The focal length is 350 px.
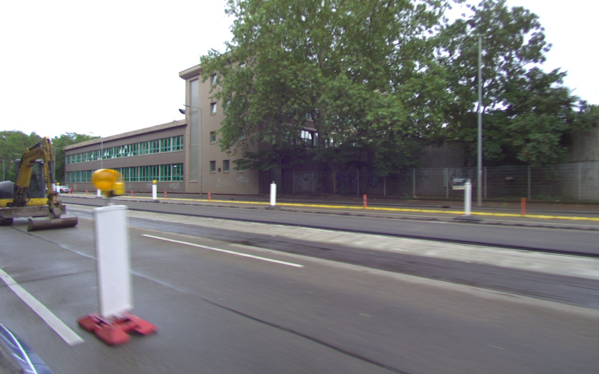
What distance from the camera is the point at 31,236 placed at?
33.0ft

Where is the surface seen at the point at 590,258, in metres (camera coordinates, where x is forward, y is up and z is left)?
(6.44, -1.27, -5.33)

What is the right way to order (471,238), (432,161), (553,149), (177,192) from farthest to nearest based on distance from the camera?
(177,192) > (432,161) > (553,149) > (471,238)

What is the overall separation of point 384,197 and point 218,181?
2201cm

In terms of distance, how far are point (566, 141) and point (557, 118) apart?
2.47 m

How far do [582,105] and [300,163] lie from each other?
2183cm

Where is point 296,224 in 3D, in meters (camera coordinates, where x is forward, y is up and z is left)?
(11.54, -1.21, 0.12)

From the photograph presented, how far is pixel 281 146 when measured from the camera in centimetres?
3346

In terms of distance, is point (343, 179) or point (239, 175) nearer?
point (343, 179)

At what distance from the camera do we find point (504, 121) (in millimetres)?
23243

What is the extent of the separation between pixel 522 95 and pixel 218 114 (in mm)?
32227

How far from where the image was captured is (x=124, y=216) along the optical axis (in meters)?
16.8

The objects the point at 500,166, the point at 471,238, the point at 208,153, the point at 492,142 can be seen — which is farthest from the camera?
the point at 208,153

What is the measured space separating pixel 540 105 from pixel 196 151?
38008 millimetres

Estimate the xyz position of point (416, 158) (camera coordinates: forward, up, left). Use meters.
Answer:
(30.29, 2.42, -10.23)

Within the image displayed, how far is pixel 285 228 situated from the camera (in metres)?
11.4

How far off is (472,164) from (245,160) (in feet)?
76.6

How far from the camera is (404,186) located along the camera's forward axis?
28.4 meters

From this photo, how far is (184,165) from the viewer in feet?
159

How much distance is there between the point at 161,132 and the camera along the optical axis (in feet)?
173

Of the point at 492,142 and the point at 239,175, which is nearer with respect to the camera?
the point at 492,142

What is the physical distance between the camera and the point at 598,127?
2070 cm

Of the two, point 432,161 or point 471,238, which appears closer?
point 471,238
